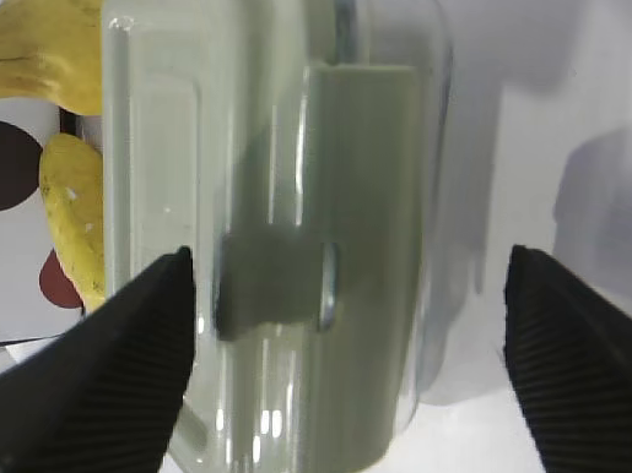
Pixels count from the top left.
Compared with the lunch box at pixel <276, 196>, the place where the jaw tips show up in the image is lower.
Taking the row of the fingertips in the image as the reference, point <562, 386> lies below it.
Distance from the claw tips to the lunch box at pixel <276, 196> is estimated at 0.025 m.
